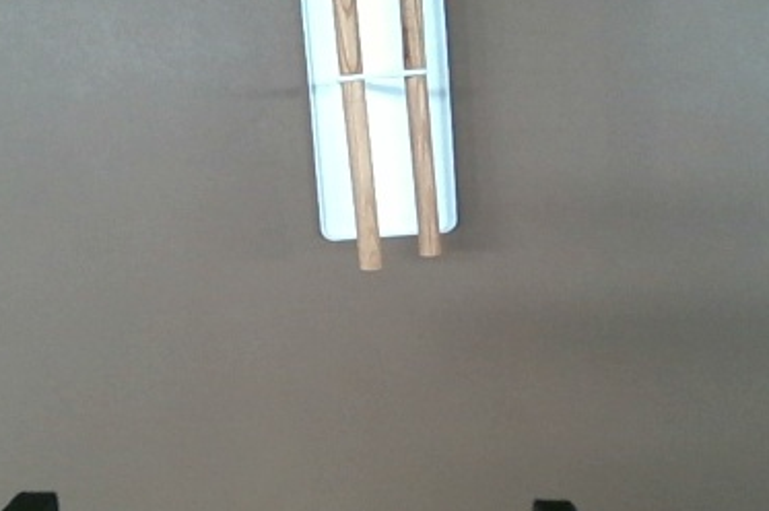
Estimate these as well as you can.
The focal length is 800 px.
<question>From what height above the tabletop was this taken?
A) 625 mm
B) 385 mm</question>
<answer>A</answer>
